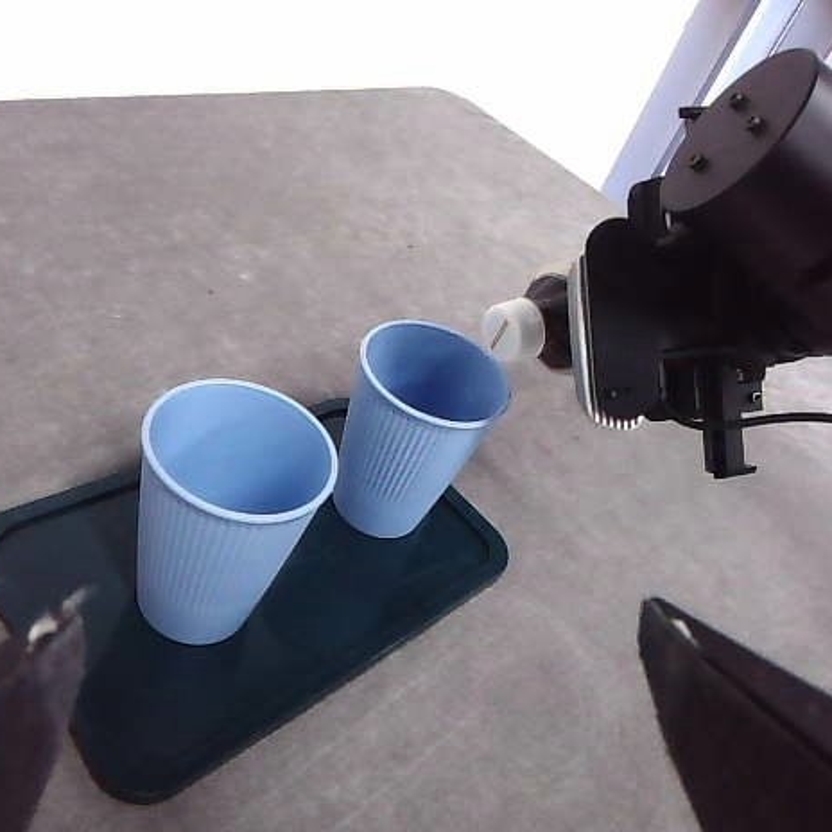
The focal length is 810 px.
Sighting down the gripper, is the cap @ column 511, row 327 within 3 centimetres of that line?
No.
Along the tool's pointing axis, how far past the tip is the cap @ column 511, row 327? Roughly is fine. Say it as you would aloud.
Thirty centimetres.
